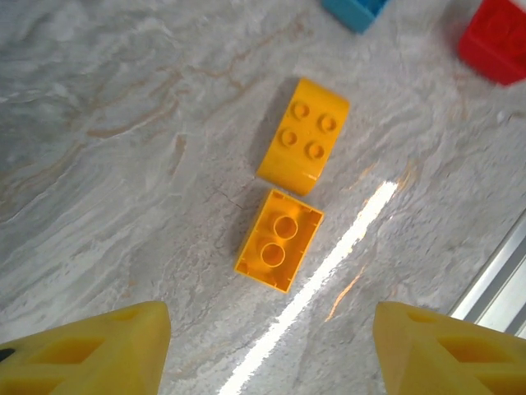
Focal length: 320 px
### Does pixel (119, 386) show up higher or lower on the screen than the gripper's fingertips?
lower

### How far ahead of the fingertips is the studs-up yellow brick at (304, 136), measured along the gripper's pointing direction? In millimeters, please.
103 millimeters

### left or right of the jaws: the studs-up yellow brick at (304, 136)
right

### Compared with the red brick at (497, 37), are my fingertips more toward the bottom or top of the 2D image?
bottom

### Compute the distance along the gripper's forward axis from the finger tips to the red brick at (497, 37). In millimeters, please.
136 millimeters

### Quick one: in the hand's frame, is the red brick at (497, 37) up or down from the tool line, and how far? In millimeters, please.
up 76 millimeters

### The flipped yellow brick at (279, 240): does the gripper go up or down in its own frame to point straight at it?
down

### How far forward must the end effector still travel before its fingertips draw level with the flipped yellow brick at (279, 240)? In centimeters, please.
8.1 centimeters

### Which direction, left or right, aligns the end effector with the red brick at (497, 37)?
right

